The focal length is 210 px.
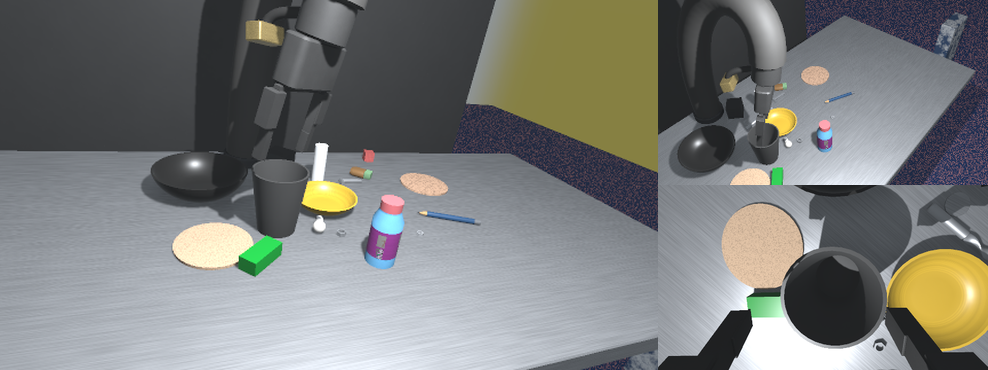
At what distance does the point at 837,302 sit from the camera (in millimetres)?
247

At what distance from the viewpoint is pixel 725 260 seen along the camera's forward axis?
10.49 inches

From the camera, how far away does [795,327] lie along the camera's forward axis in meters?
0.174

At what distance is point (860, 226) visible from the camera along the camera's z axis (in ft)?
0.801

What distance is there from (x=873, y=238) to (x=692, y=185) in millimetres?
228

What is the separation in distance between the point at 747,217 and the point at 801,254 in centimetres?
7.9

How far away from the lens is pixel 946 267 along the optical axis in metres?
0.237

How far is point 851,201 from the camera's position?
0.787ft

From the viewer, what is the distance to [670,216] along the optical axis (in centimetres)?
26.8

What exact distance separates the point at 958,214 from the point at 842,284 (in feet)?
0.465

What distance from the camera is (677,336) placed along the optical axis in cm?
30.2

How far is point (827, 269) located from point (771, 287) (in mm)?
74

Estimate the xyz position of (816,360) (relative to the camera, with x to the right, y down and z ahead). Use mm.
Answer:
(-8, 108, 284)

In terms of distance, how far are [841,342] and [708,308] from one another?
20.5 centimetres

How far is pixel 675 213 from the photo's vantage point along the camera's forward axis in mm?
266

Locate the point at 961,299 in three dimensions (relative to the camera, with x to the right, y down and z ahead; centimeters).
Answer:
(15.2, 2.4, 24.4)

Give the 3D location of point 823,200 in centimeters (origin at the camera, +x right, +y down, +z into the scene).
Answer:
(0.0, -8.8, 24.3)
